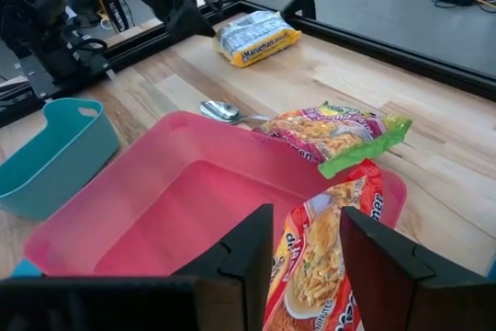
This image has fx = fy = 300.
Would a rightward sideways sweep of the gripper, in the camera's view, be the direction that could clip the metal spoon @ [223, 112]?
no
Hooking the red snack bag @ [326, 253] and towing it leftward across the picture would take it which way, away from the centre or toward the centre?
toward the centre
